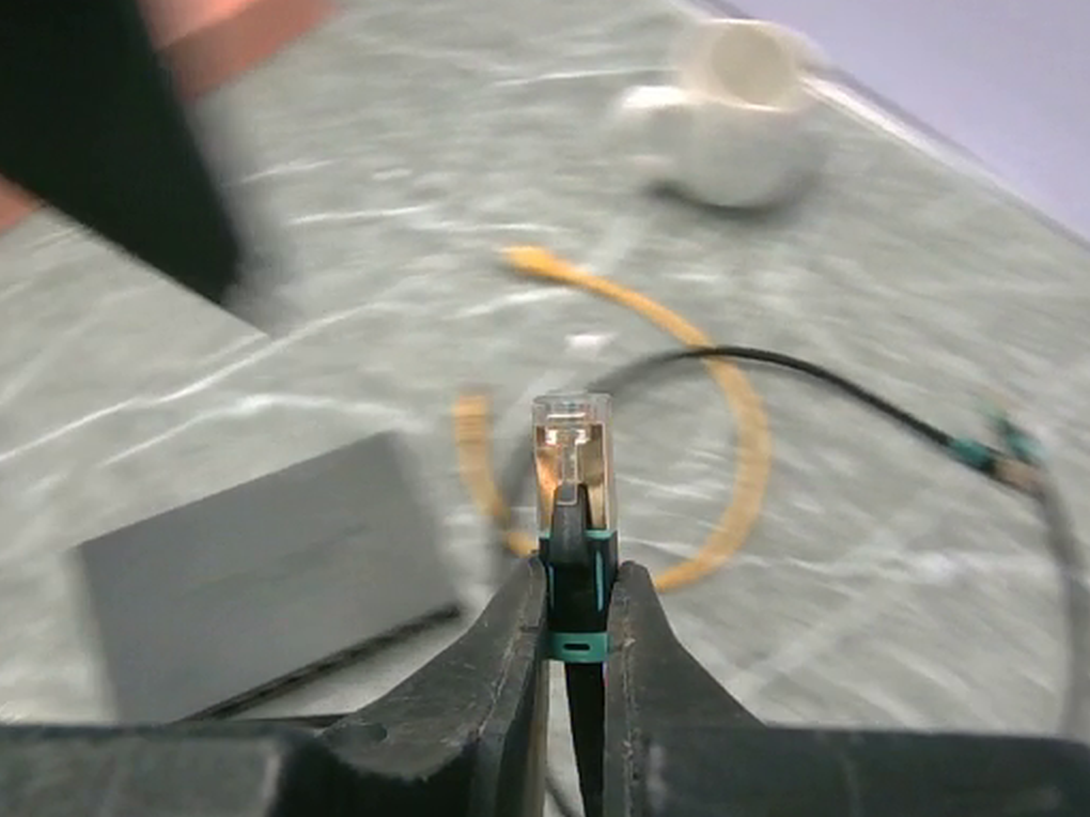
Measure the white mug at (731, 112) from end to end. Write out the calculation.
True span ≈ 11.2 cm
Endpoints: (616, 108), (808, 116)
Span in the image = √((808 − 616)² + (116 − 108)²) = 192 px
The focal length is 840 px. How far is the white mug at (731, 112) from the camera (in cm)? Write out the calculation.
Depth = focal length × true span / span in the image = 840 × 11.2 / 192 = 49.0 cm
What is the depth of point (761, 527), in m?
0.46
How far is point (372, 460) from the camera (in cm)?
42.4
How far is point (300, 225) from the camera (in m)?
0.52
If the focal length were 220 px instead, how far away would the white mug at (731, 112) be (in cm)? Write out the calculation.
Depth = focal length × true span / span in the image = 220 × 11.2 / 192 = 12.8 cm
